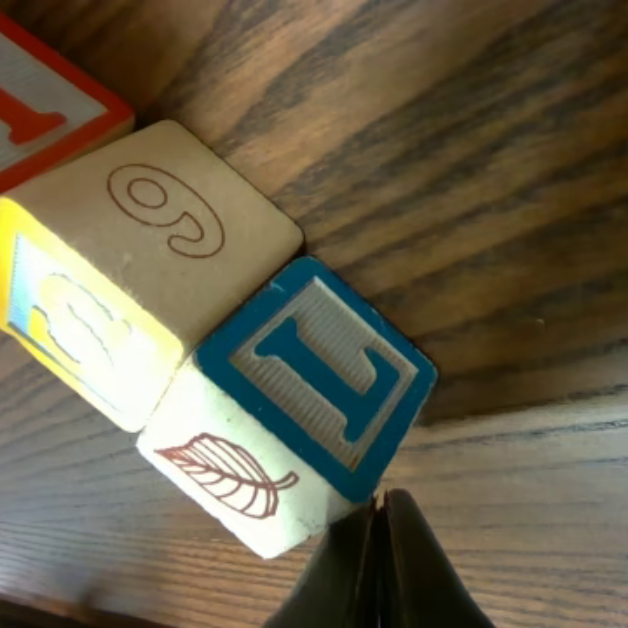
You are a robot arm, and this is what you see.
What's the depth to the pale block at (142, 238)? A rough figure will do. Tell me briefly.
Approximately 0.08 m.
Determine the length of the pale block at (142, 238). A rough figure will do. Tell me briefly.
I'd put the pale block at (142, 238) at 0.04 m.
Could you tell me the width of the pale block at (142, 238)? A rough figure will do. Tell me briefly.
0.03 m
